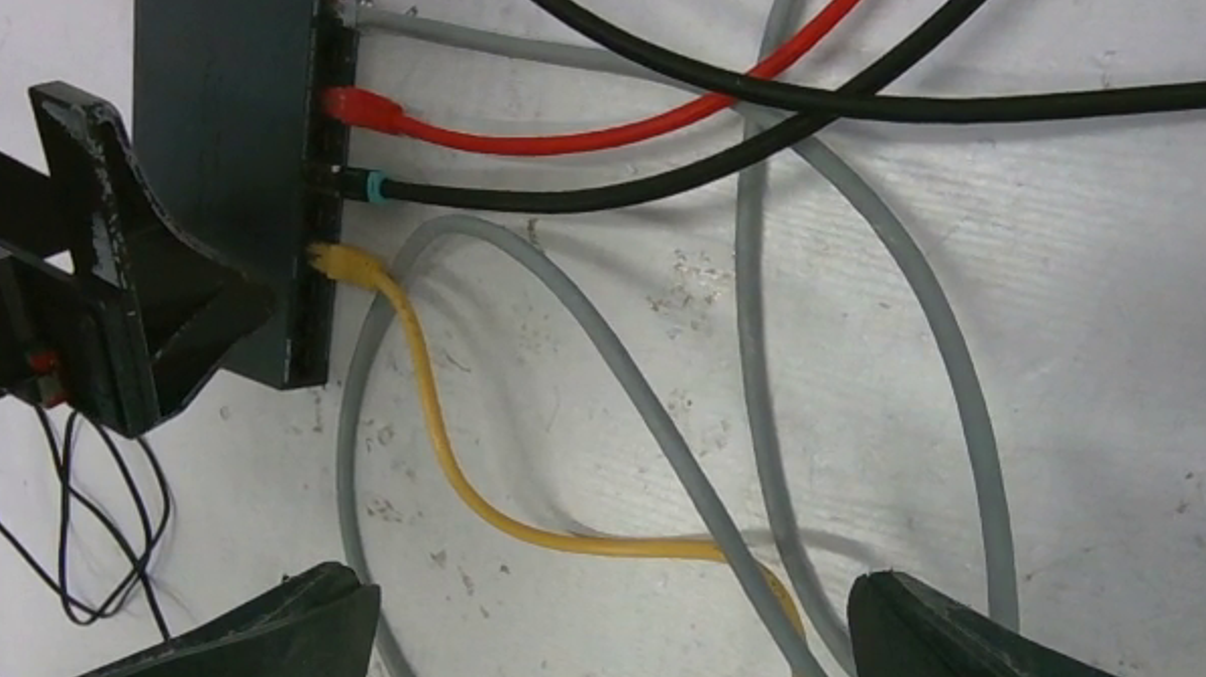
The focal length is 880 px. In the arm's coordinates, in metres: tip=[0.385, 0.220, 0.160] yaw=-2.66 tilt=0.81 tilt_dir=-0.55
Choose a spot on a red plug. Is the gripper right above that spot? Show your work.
Red plug: at (366, 110)
Spot straight below the gripper: (837, 447)
Gap right in the picture ≈ -0.173 m
Gap up in the picture ≈ 0.113 m
Picture right, in the arm's axes = (cos(yaw), sin(yaw)) = (cos(-2.66), sin(-2.66)) = (-0.886, -0.463)
Picture up, in the arm's axes = (-sin(yaw), cos(yaw)) = (0.463, -0.886)
Move = gap right × picture right + gap up × picture up = -0.173 × (-0.886, -0.463) + 0.113 × (0.463, -0.886) = (0.206, -0.020) m
Target = tip + move = (0.385, 0.220) + (0.206, -0.020) = (0.591, 0.200) m
Distance to move = √(0.206² + (-0.020)²) = 0.207 m
Lined up (within 0.02 m)? 0.207 ≥ 0.02, so no
